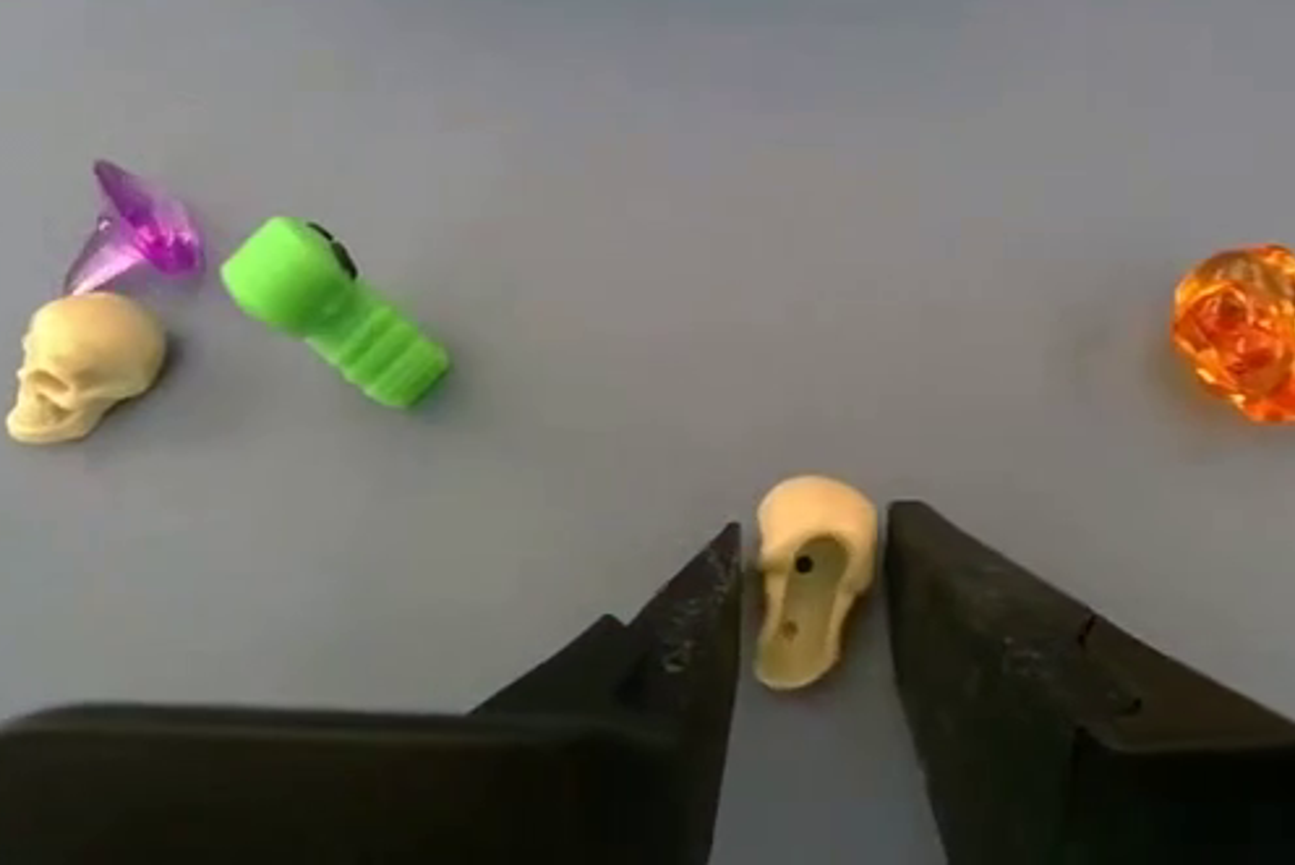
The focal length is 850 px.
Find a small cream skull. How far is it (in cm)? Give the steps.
Location: (92, 341)
Endpoints: (74, 437), (105, 294)
Span in the image = √((105 − 74)² + (437 − 294)²) = 146 px
True span ≈ 2.1 cm
Depth = focal length × true span ÷ span in the image = 850 × 2.1 ÷ 146 = 12.2 cm
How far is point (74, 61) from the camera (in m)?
0.148
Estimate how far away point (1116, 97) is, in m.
0.120
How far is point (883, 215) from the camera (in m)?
0.118
